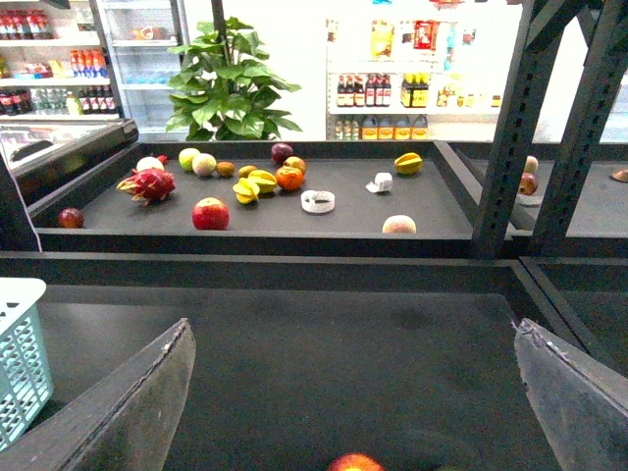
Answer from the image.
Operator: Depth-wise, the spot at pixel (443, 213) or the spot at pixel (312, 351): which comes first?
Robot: the spot at pixel (312, 351)
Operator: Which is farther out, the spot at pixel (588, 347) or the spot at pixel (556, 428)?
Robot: the spot at pixel (588, 347)
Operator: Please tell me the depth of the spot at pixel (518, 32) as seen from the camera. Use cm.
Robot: approx. 60.4 centimetres
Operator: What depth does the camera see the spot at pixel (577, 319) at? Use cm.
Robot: approx. 62.9 centimetres
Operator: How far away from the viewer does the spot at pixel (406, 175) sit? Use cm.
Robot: approx. 134.2 centimetres
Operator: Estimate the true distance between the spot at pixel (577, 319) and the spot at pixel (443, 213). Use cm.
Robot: approx. 52.0 centimetres
